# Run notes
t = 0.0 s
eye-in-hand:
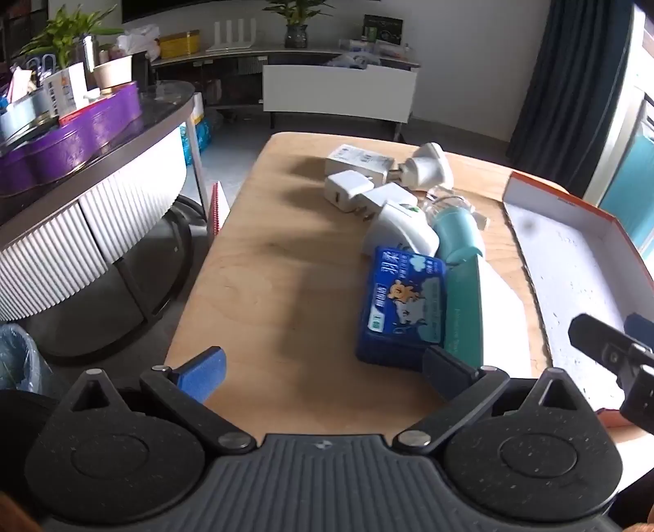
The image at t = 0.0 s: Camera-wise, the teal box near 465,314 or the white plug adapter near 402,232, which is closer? The teal box is in front.
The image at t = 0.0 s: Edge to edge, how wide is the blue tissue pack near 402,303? Around 0.056 m across.
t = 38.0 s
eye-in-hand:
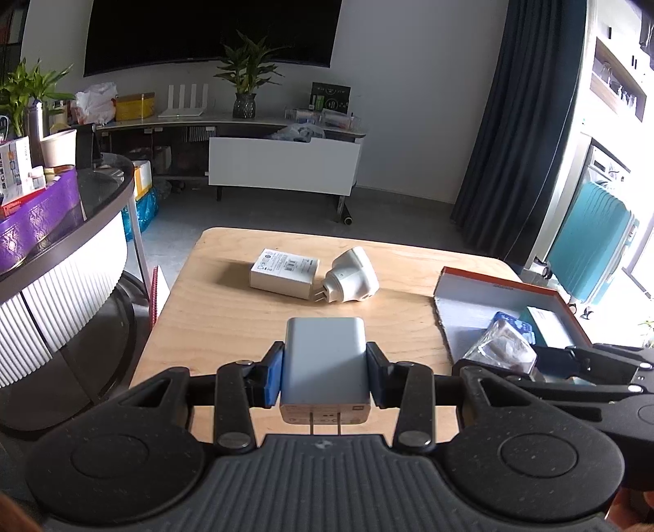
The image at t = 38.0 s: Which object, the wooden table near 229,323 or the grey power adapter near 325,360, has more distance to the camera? The wooden table sits farther back.
